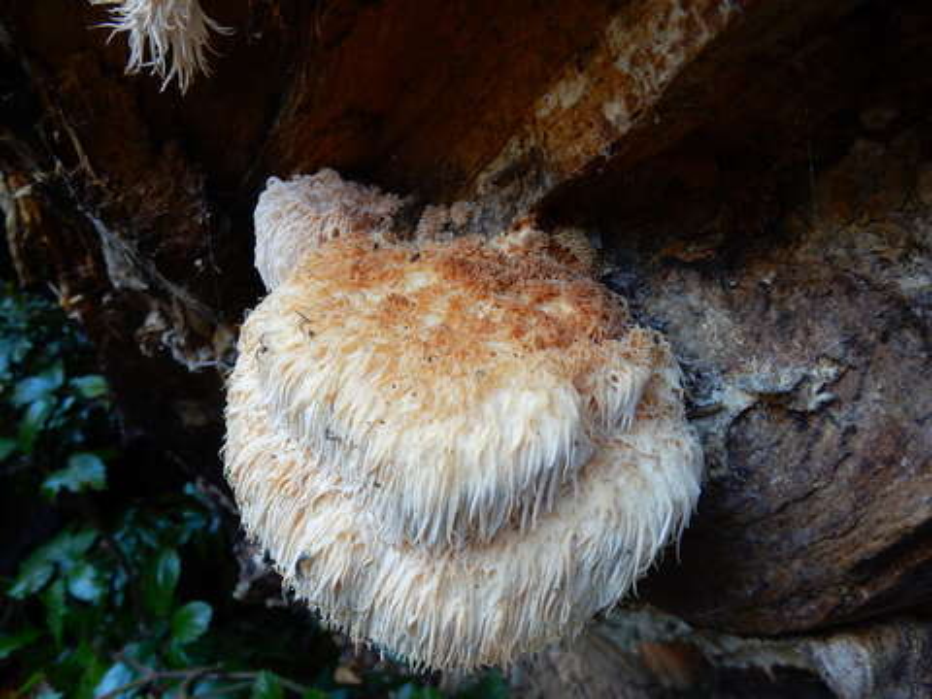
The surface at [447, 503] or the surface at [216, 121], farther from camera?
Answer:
the surface at [216, 121]
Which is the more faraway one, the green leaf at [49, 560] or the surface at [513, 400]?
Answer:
the green leaf at [49, 560]
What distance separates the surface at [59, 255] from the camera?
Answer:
352 mm
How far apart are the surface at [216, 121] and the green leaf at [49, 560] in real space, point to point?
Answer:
294 mm
